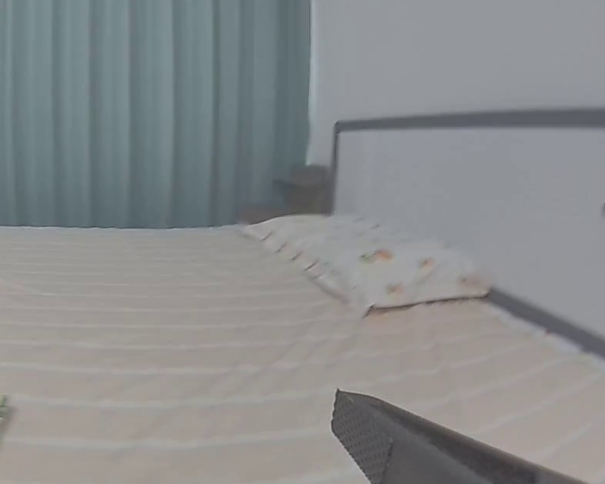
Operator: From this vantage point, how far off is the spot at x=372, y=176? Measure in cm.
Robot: 156.3 cm
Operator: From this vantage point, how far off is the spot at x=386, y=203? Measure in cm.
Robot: 147.8 cm
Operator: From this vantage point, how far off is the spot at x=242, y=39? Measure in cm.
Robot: 179.5 cm
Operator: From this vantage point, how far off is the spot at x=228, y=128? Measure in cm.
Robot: 187.8 cm
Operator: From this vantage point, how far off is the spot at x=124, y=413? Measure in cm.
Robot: 44.6 cm
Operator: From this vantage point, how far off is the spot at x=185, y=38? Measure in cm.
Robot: 167.0 cm
